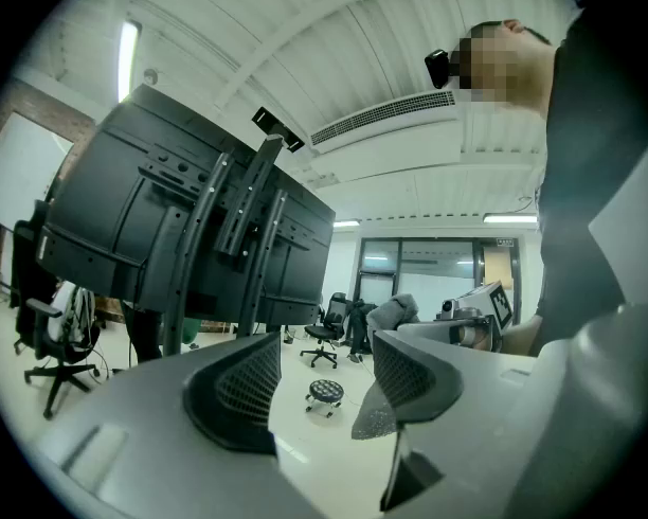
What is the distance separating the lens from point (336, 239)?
4422 mm

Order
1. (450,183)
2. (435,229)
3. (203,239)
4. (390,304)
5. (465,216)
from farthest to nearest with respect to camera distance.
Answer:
(435,229) > (465,216) > (450,183) > (203,239) > (390,304)

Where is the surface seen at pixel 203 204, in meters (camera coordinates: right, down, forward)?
(-0.314, -0.141, 0.349)

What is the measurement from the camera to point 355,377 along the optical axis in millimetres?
1982

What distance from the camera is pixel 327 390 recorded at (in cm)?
129.8

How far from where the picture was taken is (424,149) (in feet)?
3.935

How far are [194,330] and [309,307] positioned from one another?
86.09 inches

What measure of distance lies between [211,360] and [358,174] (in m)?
2.133

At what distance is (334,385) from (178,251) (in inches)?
69.63

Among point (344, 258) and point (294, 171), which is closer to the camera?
point (294, 171)

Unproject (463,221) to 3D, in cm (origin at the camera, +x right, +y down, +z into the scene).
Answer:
(270.5, -72.4, 246.7)

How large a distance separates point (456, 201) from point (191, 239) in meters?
3.301

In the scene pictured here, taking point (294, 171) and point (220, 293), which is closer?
point (220, 293)

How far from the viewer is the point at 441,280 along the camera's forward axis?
288.4 cm

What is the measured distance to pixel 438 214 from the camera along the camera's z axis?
268.5 centimetres

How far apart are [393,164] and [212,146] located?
171.7 cm

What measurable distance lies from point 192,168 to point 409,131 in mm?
1585

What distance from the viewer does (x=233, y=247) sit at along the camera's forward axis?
0.451 m

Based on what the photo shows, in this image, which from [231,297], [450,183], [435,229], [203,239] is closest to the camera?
[203,239]

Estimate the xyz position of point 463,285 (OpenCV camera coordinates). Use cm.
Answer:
(280.7, 53.9, 259.5)

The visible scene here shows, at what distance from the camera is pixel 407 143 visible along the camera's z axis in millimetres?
1198

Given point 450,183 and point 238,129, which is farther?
point 450,183

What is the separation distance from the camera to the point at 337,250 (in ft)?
14.112
